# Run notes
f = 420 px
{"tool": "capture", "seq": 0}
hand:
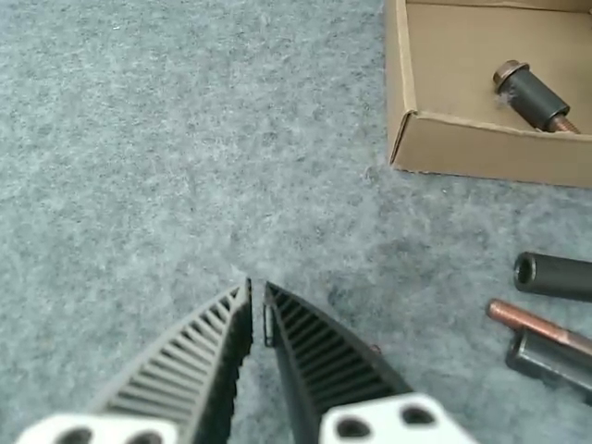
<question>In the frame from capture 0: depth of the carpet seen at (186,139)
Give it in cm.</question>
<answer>21.0</answer>
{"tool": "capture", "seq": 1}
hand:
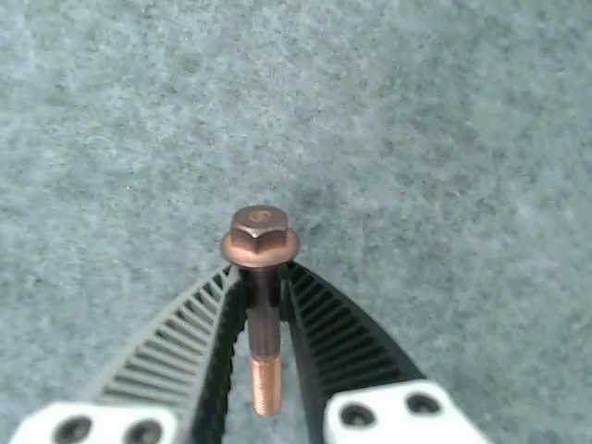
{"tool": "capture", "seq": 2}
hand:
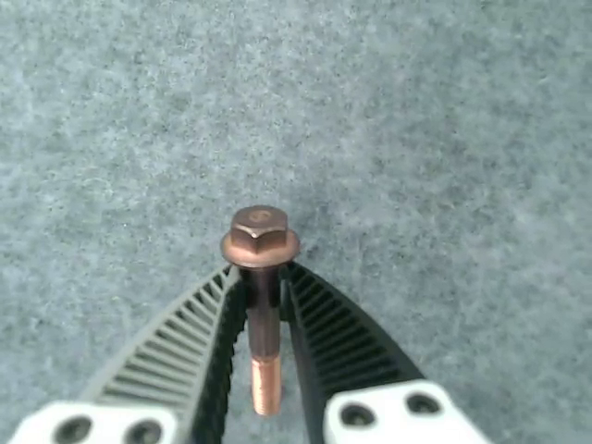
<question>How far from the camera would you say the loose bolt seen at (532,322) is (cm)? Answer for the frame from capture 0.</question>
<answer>16.4</answer>
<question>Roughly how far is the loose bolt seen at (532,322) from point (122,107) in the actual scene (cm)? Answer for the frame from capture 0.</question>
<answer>21.6</answer>
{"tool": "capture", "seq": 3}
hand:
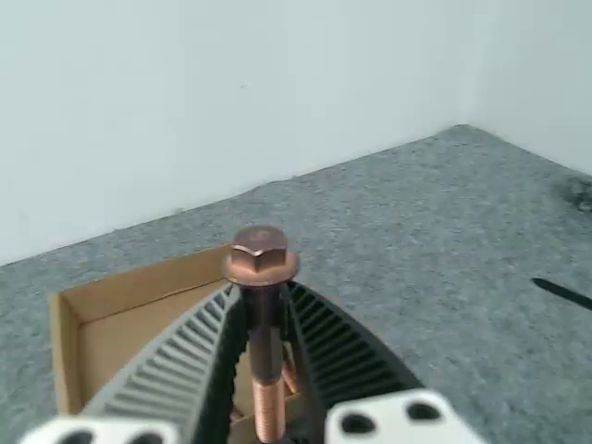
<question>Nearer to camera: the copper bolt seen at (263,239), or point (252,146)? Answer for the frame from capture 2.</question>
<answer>copper bolt seen at (263,239)</answer>
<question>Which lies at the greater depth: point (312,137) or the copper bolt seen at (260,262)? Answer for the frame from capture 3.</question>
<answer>point (312,137)</answer>
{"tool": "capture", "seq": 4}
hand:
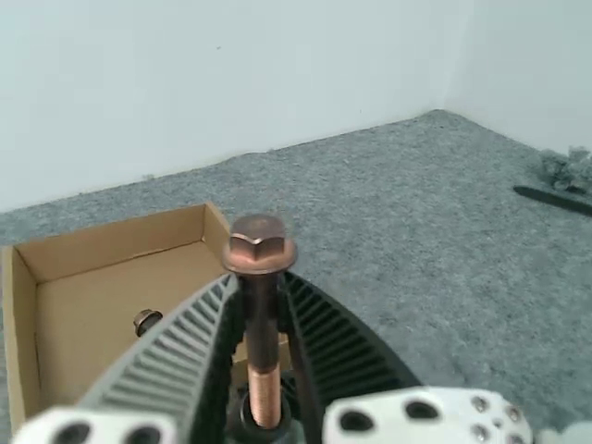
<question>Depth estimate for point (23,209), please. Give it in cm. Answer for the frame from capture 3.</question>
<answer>37.3</answer>
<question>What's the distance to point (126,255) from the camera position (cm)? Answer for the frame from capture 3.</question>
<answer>40.2</answer>
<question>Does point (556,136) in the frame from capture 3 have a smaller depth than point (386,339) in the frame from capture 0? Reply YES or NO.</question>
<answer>NO</answer>
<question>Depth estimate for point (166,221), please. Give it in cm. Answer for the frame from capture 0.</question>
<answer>19.0</answer>
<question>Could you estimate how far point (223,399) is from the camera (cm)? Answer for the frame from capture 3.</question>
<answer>8.9</answer>
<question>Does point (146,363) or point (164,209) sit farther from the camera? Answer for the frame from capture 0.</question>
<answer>point (164,209)</answer>
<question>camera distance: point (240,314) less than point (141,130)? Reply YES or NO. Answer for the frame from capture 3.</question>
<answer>YES</answer>
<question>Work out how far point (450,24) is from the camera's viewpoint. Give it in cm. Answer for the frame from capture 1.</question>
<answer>16.4</answer>
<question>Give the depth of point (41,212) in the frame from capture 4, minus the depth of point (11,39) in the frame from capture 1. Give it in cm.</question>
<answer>23.0</answer>
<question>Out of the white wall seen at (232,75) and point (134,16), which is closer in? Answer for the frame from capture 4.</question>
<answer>point (134,16)</answer>
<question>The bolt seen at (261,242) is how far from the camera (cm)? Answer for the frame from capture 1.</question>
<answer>11.0</answer>
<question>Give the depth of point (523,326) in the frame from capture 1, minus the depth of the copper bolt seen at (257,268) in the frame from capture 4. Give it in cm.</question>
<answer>5.2</answer>
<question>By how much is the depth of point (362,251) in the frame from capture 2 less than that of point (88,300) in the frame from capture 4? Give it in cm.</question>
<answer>14.1</answer>
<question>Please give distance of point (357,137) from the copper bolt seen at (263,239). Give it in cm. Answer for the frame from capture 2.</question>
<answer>7.4</answer>
